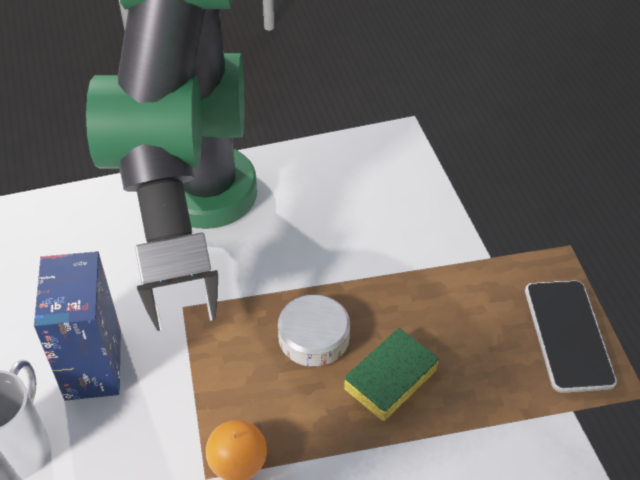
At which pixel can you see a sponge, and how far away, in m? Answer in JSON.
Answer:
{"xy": [391, 373], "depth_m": 1.013}

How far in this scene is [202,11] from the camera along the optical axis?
0.929m

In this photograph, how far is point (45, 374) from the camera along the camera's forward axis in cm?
103.9

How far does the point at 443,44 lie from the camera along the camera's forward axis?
8.052 ft

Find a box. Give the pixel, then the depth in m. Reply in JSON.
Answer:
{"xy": [78, 325], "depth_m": 0.911}

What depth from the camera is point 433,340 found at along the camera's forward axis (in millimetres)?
1075

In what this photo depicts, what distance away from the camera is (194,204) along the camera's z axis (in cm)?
116.7

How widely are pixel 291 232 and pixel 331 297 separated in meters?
0.119

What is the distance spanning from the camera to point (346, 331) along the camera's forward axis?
104.2cm

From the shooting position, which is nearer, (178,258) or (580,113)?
(178,258)

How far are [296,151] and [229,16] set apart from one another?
1361 mm

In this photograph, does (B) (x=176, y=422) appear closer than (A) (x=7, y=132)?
Yes

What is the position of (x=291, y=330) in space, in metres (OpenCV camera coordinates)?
(-0.033, 0.106, 1.040)

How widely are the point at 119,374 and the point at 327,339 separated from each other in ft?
0.804

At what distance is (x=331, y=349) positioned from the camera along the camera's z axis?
3.371ft

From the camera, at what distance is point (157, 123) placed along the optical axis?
935mm

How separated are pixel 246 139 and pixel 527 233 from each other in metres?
0.717

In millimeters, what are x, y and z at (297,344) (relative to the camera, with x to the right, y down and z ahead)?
(-26, 120, 1028)

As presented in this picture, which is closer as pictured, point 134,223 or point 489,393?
point 489,393
